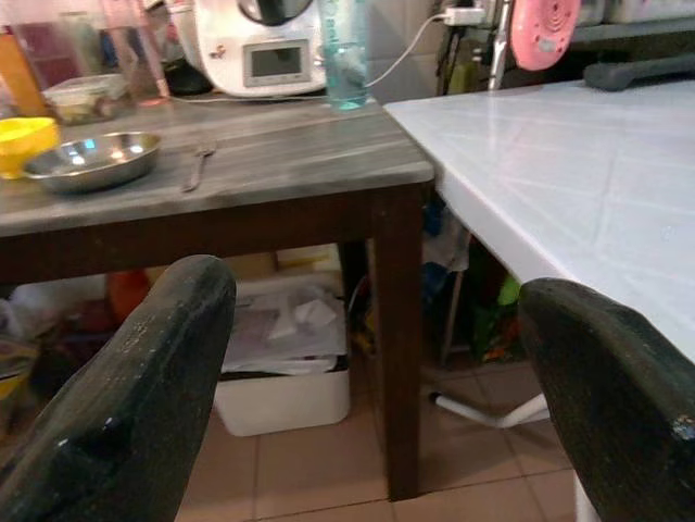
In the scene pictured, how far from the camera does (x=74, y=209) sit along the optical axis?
1.488 feet

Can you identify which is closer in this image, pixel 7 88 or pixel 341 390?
pixel 7 88

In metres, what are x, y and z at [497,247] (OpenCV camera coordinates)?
(0.122, -0.011, 0.366)

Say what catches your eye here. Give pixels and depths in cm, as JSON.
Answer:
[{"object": "white box", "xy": [285, 358], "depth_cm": 89.4}]

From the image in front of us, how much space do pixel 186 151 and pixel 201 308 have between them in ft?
1.85

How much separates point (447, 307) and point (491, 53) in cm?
58.4

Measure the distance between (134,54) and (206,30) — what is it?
167 mm

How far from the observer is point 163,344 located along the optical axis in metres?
0.07

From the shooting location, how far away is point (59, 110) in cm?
76.6

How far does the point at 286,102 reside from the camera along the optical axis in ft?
2.61

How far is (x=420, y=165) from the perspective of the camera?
479mm

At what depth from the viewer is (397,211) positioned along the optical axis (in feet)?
1.69

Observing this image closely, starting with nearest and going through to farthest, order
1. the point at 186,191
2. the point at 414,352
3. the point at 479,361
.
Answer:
the point at 186,191 → the point at 414,352 → the point at 479,361

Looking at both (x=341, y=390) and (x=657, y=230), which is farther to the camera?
(x=341, y=390)

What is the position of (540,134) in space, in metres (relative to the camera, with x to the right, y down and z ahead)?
(0.230, -0.153, 0.533)

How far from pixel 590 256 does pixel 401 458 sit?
643mm

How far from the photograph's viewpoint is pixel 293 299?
1012 millimetres

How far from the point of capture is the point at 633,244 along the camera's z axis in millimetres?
297
